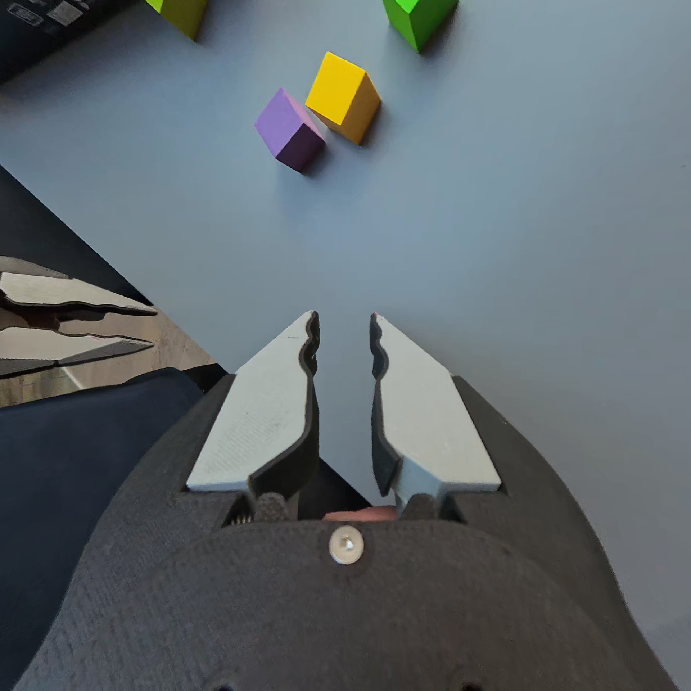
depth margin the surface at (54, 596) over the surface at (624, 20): 1.6 in
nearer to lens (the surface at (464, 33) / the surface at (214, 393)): the surface at (214, 393)
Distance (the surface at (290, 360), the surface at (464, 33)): 7.1 in
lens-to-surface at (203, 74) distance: 8.1 in
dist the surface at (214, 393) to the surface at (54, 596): 7.3 in
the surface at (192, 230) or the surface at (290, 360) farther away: the surface at (192, 230)
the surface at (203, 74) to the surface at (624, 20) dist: 9.5 in
